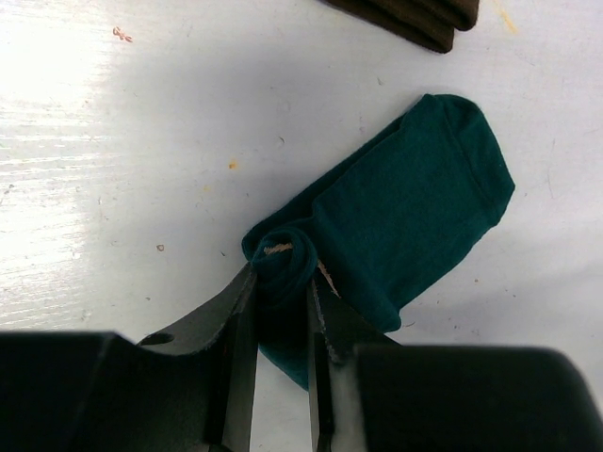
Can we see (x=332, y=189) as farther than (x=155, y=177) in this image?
Yes

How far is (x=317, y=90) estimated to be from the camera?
148 millimetres

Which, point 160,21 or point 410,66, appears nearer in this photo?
point 160,21

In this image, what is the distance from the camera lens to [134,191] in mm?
136

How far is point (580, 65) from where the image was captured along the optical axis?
0.193 meters

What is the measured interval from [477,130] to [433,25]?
0.054 meters

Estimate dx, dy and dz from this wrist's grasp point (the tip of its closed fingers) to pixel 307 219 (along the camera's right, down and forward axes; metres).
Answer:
(0.009, -0.021, 0.008)

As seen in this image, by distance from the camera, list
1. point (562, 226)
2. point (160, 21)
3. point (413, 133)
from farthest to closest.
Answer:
point (562, 226)
point (413, 133)
point (160, 21)

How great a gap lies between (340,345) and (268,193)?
93 millimetres

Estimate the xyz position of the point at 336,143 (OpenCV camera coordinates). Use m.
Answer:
(0.016, -0.036, 0.159)

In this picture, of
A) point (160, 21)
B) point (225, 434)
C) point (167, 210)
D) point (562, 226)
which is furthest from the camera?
point (562, 226)

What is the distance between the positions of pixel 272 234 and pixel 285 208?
19mm

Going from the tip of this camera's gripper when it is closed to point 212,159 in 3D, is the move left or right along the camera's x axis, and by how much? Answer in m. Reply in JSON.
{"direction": "left", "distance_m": 0.028}

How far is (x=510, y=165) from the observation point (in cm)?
19.9

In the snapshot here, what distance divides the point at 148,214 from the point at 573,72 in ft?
0.732

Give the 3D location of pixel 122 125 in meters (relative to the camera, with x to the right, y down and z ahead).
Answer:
(-0.062, -0.036, 0.128)

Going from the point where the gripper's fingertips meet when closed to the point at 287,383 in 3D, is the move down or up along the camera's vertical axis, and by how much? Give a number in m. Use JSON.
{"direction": "down", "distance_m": 0.064}

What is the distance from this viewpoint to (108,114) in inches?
4.93

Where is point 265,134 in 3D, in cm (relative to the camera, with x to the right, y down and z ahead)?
(-1.4, -3.7, 14.7)

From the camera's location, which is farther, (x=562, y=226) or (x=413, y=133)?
(x=562, y=226)

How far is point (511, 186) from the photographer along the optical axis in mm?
188

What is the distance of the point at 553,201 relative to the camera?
8.70 inches

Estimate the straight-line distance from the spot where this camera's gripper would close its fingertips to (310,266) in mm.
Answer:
15

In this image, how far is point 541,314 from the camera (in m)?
0.256

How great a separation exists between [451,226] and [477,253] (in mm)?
39

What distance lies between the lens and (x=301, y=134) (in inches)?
5.98

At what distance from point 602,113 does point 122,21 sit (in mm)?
250
